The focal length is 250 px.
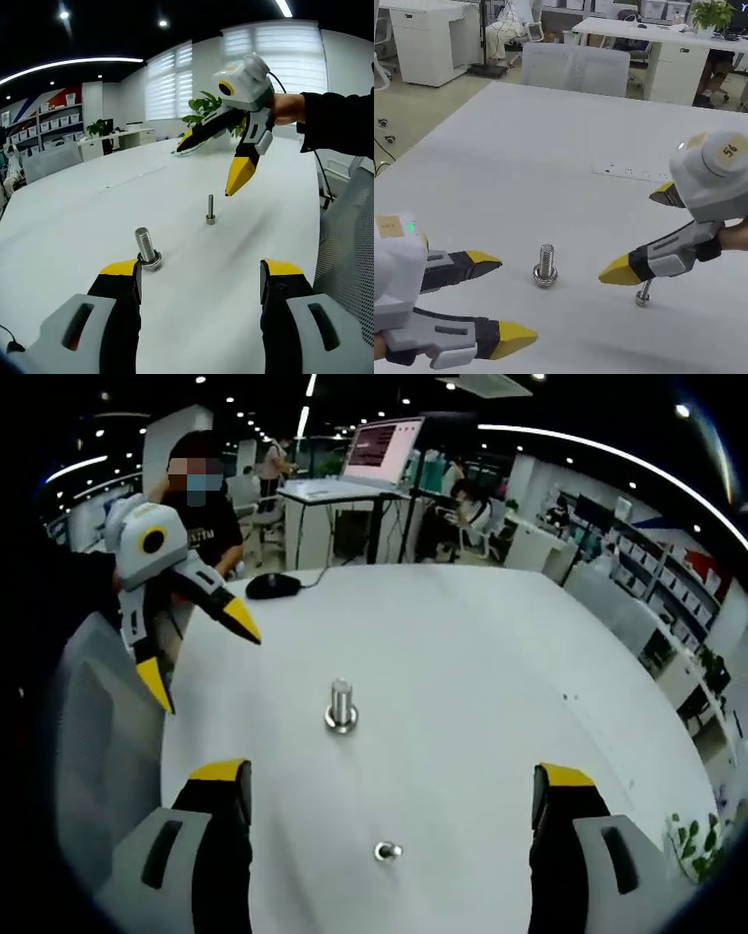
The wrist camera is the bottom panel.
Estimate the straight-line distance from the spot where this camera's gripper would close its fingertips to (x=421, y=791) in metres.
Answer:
0.12

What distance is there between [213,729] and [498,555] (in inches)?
153.33

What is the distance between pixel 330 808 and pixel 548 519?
5302mm

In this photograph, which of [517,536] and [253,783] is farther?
[517,536]

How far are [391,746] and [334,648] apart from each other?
0.548 ft

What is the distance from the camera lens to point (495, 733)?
0.28 metres

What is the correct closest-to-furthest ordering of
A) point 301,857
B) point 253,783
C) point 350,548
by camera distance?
1. point 301,857
2. point 253,783
3. point 350,548

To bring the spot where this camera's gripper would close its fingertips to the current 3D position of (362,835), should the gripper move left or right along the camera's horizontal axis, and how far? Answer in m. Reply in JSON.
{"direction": "left", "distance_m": 0.022}

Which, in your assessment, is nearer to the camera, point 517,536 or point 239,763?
point 239,763

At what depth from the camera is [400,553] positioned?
199.2 centimetres

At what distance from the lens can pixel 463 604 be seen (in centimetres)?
50.8

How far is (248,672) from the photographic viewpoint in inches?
11.70

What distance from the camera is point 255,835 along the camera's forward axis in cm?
16.2

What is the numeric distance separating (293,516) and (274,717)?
1.90 meters

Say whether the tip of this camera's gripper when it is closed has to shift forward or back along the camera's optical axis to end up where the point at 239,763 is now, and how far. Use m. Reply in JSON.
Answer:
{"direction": "back", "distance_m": 0.037}

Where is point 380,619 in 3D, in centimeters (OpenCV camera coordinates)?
(-0.4, -6.8, 42.0)

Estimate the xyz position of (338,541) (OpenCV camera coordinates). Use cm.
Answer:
(-43.5, -115.2, 220.6)

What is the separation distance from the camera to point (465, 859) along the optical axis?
6.66 inches

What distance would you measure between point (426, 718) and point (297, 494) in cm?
61.8

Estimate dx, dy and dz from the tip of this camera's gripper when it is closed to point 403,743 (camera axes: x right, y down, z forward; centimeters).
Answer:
(1.9, 3.1, 13.5)

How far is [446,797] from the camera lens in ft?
0.72

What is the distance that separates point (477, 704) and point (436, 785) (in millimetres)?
131

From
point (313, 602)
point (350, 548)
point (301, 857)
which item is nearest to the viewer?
point (301, 857)

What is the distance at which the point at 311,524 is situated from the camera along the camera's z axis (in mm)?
1605

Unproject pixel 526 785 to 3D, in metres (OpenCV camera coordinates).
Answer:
(0.171, 0.150, 0.231)

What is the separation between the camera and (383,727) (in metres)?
0.27
